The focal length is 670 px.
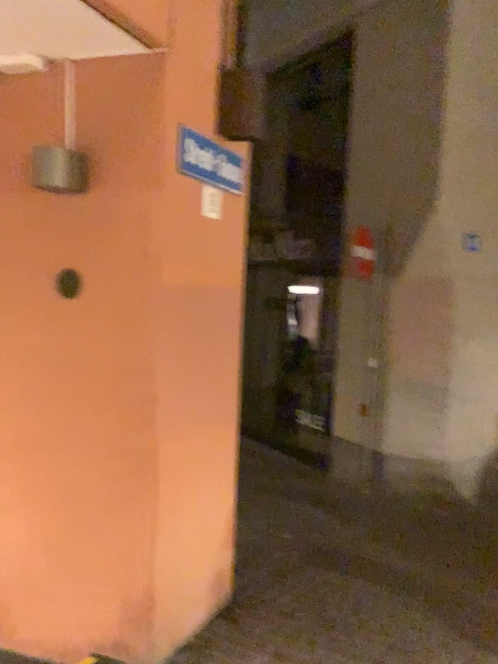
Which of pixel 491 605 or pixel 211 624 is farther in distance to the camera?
pixel 491 605

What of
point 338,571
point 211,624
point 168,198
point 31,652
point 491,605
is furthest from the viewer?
point 338,571

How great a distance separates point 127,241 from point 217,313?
0.62 meters

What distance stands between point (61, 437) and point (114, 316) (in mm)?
655

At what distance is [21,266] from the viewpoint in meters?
3.23

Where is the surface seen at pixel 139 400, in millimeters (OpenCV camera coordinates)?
(-490, 308, 2980)

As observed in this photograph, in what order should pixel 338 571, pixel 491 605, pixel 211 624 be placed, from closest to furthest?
pixel 211 624, pixel 491 605, pixel 338 571

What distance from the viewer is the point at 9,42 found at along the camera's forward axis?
2838 mm

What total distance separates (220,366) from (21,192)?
1.30 meters

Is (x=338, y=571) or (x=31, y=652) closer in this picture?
(x=31, y=652)

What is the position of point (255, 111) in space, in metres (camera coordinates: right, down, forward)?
(0.03, -1.13, 3.45)

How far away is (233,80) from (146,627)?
2.62 m

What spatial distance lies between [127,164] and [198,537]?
185 centimetres

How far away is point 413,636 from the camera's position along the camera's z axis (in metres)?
3.60

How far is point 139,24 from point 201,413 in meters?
1.75

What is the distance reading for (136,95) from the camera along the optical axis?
2.94 m

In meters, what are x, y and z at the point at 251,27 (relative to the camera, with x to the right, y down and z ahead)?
(0.01, -1.57, 3.47)

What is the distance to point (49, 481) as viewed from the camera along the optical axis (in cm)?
320

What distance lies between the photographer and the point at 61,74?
10.1ft

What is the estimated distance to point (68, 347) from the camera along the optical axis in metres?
3.13

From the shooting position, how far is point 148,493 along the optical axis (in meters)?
2.99

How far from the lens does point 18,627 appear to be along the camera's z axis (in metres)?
3.30

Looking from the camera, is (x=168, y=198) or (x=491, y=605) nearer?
(x=168, y=198)
